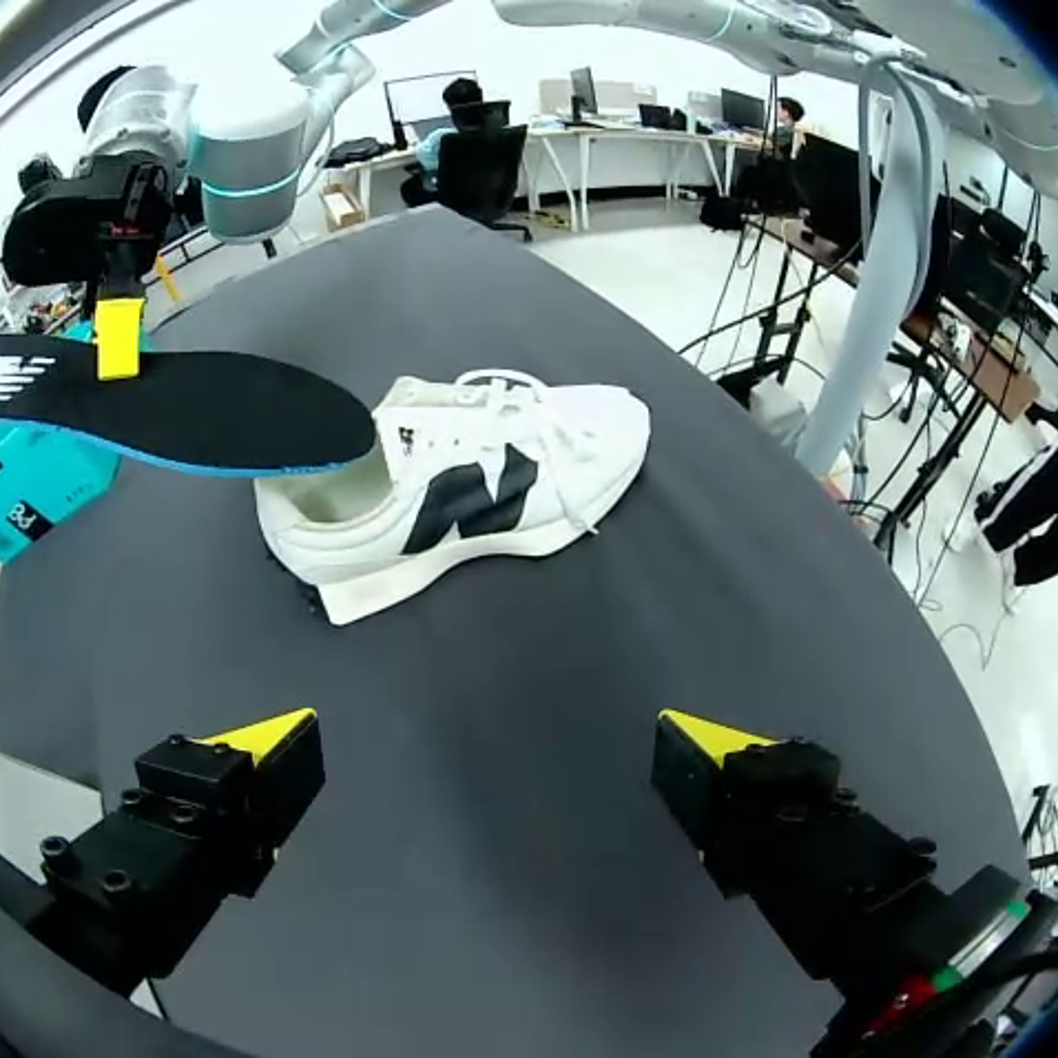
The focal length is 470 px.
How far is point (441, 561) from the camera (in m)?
0.32
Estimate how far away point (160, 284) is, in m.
2.33
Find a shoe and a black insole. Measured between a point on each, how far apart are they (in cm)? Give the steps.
Shoe: at (505, 463), depth ≈ 28.8 cm
Black insole: at (200, 410), depth ≈ 18.1 cm
Difference across the image ≈ 14.5 cm
Depth difference = 28.8 − 18.1 = 10.7 cm
Total distance = √(difference across the image² + depth difference²) = √(14.5² + 10.7²) = 18.0 cm
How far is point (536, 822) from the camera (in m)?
0.23
